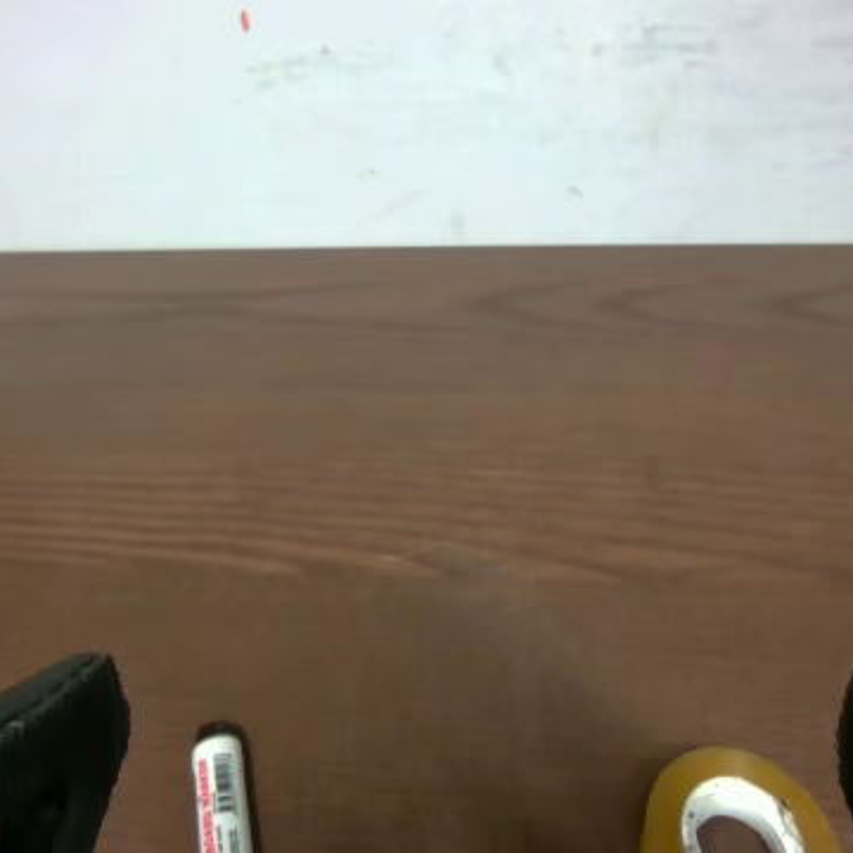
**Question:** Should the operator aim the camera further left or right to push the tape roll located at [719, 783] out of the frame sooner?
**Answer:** Left

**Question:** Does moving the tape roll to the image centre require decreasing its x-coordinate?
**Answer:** Yes

